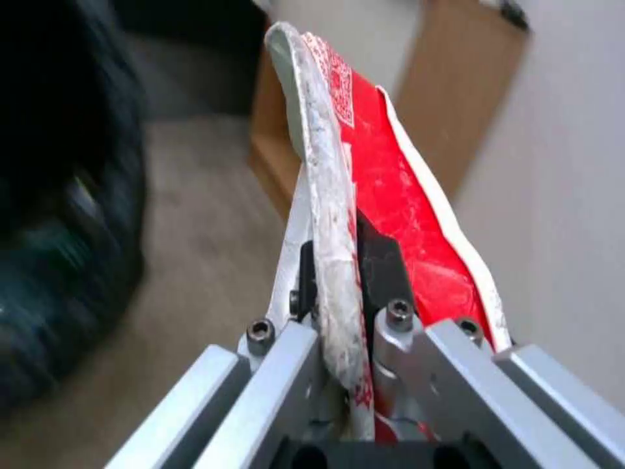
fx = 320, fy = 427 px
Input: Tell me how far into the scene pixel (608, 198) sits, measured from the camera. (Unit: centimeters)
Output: ~52.4 cm
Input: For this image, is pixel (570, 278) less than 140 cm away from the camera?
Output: yes
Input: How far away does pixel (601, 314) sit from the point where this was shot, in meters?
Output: ~0.550 m
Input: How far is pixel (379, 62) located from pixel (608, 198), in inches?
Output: ~16.7 in
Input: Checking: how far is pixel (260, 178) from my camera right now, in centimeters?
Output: ~81.5 cm
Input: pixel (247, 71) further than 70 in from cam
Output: no
